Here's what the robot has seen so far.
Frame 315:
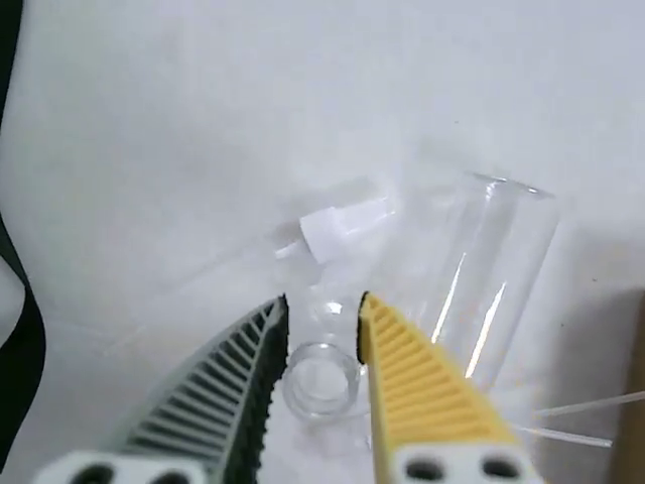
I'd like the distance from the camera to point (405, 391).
9.7cm
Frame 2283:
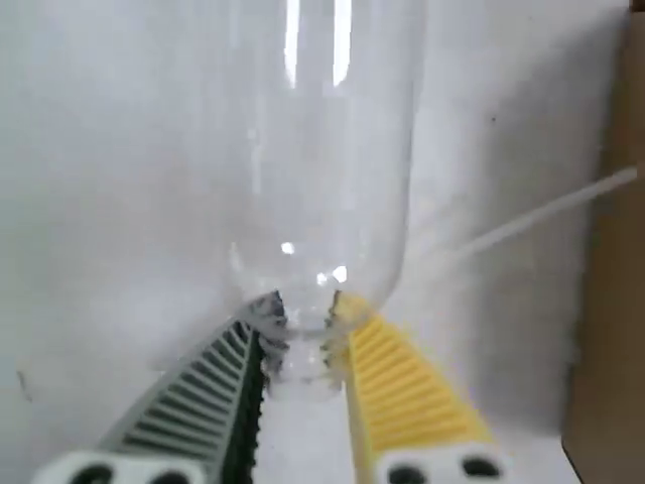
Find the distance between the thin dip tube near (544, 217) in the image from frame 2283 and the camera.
13.3cm
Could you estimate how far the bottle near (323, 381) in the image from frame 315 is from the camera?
21.3cm
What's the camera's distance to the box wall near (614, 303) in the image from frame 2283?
13.1cm
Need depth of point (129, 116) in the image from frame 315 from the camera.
21.0cm
